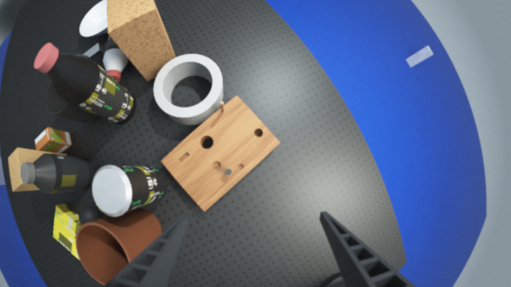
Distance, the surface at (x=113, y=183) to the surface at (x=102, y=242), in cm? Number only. 13.8
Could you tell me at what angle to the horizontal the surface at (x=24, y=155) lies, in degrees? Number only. 90
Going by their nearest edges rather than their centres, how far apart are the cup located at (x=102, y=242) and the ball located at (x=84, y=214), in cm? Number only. 4.2
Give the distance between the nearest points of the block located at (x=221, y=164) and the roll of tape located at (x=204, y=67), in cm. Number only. 0.5
